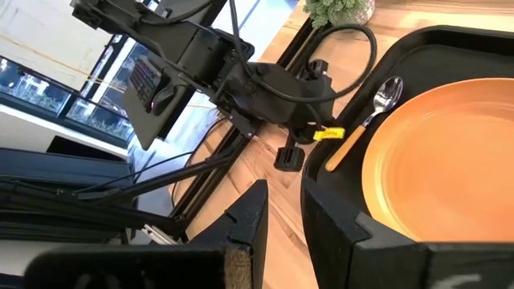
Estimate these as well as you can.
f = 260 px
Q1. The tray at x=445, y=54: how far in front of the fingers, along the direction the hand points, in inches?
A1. 13.5 inches.

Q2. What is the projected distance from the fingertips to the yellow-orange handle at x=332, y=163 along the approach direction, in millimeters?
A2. 326 millimeters.

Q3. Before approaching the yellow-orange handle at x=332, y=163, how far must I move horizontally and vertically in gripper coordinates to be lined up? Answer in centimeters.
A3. 11.4 centimeters to the right / 13.7 centimeters down.

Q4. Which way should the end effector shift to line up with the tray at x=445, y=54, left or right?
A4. Right.

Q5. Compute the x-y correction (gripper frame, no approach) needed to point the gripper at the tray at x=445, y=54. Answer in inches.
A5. 11.1 inches to the right / 1.8 inches up.

